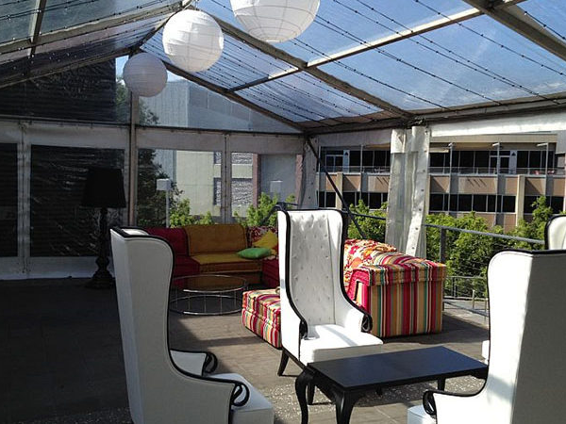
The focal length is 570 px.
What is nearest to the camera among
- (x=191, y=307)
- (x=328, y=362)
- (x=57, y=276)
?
(x=328, y=362)

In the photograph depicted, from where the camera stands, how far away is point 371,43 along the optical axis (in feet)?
18.1

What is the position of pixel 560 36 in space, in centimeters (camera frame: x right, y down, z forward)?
(215, -136, 445)

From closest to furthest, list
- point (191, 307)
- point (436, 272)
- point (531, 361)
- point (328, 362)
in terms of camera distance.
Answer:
1. point (531, 361)
2. point (328, 362)
3. point (436, 272)
4. point (191, 307)

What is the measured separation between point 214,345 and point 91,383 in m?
1.24

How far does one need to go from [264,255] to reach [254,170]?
2286mm

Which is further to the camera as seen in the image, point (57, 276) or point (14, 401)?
point (57, 276)

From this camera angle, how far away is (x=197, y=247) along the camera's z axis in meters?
8.07

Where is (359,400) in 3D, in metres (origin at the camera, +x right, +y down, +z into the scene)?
(0.52, 1.27, 3.82)

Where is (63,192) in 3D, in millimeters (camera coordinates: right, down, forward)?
(-3223, -284, 8219)

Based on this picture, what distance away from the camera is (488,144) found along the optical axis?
3704 centimetres

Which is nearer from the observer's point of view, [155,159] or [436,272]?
[436,272]

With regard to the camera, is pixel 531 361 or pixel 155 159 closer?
pixel 531 361

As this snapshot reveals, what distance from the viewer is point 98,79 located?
834cm

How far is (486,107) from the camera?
597 centimetres

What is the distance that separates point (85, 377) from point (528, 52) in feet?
14.4

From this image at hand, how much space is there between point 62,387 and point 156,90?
10.6ft

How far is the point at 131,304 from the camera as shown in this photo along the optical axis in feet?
7.78

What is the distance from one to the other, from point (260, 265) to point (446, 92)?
133 inches

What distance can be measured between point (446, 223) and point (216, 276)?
91.8 feet

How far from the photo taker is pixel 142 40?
7.91 metres

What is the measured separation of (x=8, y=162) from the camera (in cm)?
792

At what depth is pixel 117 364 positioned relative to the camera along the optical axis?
175 inches
